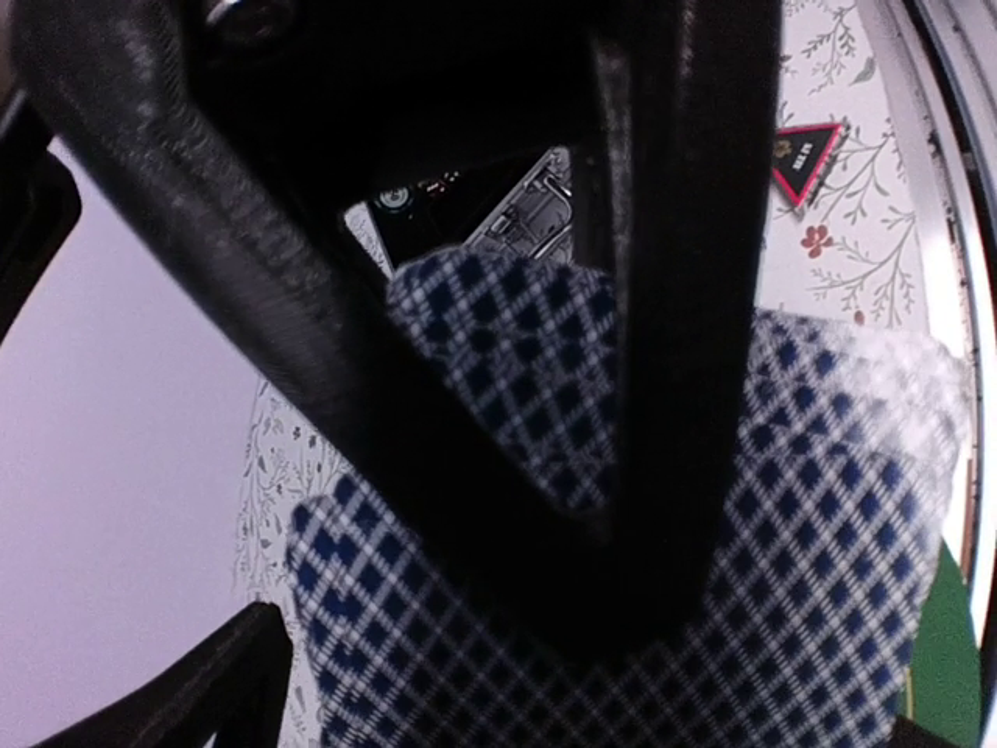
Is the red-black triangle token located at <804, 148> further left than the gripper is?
No
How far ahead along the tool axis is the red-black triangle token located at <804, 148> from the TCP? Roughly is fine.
21 cm
